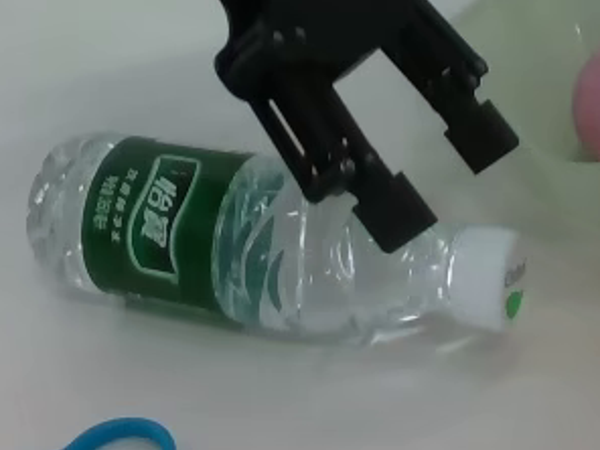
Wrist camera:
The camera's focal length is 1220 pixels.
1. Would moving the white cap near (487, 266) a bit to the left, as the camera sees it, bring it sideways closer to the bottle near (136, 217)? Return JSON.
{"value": "yes"}
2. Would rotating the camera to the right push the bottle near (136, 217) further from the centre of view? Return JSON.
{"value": "yes"}
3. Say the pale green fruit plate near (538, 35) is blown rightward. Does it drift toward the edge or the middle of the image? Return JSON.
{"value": "the edge"}
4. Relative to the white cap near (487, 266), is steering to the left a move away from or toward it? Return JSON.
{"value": "away from"}
